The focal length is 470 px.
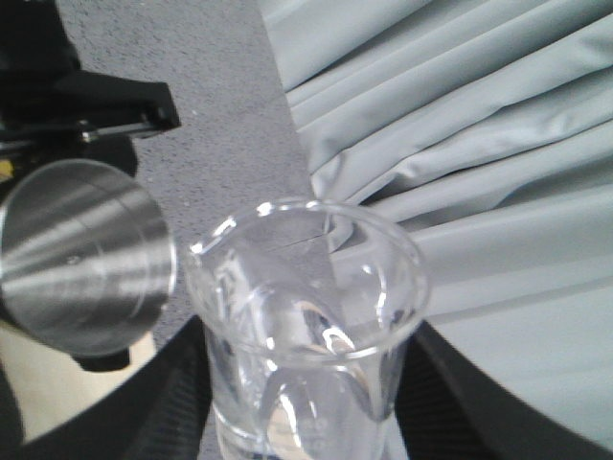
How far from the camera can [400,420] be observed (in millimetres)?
109

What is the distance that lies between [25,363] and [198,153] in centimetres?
24.9

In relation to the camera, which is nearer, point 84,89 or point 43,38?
point 43,38

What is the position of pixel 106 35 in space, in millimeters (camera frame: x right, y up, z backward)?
(-171, 155, -398)

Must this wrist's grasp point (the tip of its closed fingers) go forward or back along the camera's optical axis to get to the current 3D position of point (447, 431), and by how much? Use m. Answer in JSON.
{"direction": "back", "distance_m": 0.038}

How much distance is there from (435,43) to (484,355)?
14.31 inches

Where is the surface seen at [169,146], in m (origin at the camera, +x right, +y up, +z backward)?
(-0.128, 0.067, -0.425)

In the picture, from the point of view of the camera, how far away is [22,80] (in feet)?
0.348

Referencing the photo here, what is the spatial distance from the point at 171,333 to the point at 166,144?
16.6 cm

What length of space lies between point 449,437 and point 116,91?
136mm

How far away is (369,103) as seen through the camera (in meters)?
0.572

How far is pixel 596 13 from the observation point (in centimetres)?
45.6

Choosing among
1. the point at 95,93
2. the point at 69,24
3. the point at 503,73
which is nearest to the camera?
the point at 95,93

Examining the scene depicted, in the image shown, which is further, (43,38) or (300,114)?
(300,114)

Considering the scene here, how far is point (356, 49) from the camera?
60.9 cm

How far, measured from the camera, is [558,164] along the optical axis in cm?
47.4

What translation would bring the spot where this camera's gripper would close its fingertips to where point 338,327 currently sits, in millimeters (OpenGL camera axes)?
(7, 3, -11)

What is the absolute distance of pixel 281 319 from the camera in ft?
0.395

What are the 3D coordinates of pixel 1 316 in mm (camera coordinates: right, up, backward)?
(-63, -20, -96)

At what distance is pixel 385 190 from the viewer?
22.53 inches

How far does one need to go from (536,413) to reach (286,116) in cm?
58.2

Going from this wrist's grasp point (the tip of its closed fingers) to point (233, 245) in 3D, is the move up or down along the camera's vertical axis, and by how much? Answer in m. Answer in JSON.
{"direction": "up", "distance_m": 0.026}

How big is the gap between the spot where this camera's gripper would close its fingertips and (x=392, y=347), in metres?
0.024

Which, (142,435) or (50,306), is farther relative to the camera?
(50,306)

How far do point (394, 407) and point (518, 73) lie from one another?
0.454m

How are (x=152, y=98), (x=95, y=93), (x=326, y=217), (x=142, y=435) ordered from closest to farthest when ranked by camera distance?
(x=142, y=435) < (x=326, y=217) < (x=95, y=93) < (x=152, y=98)

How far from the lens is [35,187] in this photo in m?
0.101
